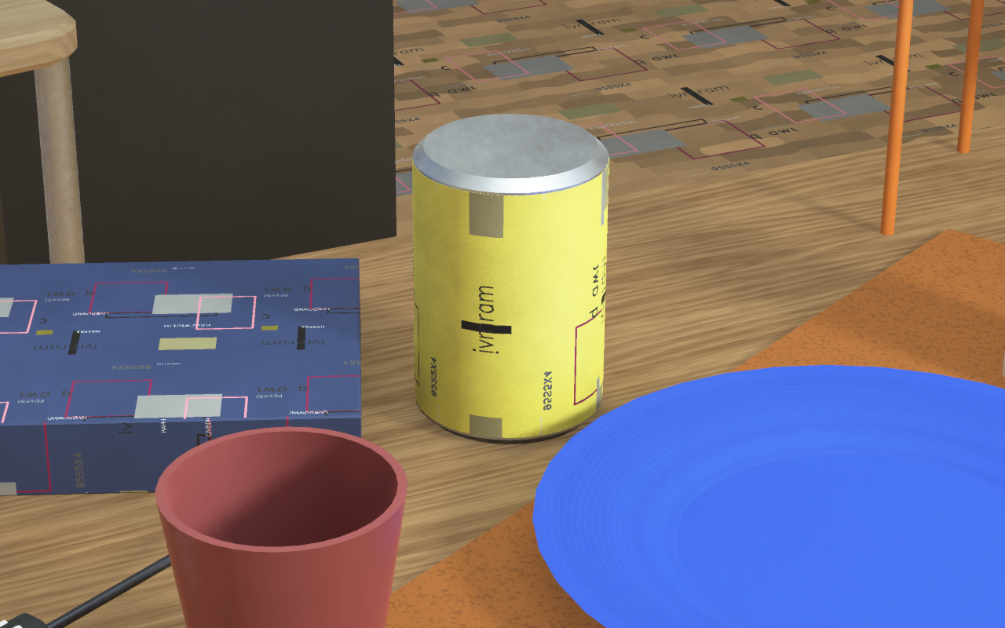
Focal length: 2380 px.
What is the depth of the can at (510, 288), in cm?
91.9
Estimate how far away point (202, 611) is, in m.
0.711
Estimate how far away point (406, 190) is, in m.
2.746
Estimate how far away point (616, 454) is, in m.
0.873
